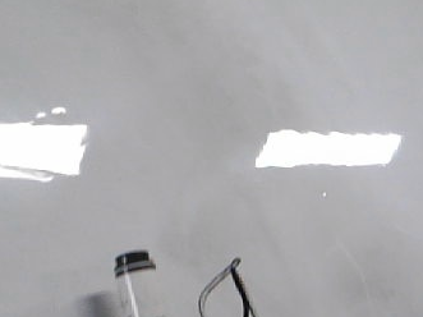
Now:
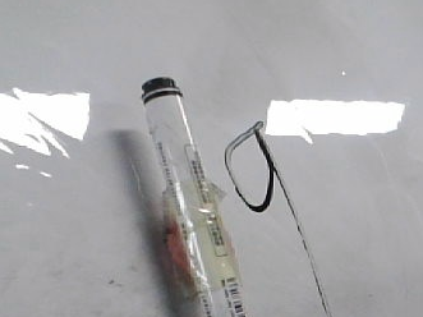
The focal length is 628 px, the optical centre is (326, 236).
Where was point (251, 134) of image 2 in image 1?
[227, 274]
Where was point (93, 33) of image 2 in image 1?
[73, 194]
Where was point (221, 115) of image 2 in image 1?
[198, 259]
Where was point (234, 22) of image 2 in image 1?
[216, 156]
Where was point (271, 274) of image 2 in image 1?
out of view
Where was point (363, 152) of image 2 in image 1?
[341, 273]
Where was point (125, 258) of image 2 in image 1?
out of view
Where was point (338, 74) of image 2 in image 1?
[318, 193]
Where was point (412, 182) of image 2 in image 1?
[390, 295]
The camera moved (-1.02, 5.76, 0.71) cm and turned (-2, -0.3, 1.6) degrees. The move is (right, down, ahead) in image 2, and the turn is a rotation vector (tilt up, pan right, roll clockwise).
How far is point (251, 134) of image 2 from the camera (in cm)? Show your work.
Match in image 1: (227, 274)
Lens distortion: small
With the camera's turn undone = (227, 274) rotated by (2, 0.3, -1.6) degrees = (231, 255)
Disparity in y = 255 − 134 = 121 px
Pixels from centre = 255 − 236 = 19 px
Depth = (focal length × move down − pixels from centre × move ahead) ÷ disparity = (628 × 5.76 − 19 × 0.71) ÷ 121 = (3617.28 − 13.49) ÷ 121 = 3603.79 ÷ 121 = 29.8 cm
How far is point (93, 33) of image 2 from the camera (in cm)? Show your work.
Match in image 1: (73, 194)
Lens distortion: small
With the camera's turn undone = (73, 194) rotated by (2, 0.3, -1.6) degrees = (75, 179)
Disparity in y = 179 − 33 = 146 px
Pixels from centre = 179 − 236 = -57 px
Depth = (focal length × move down − pixels from centre × move ahead) ÷ disparity = (628 × 5.76 − (-57) × 0.71) ÷ 146 = (3617.28 − (-40.47)) ÷ 146 = 3657.75 ÷ 146 = 25.1 cm
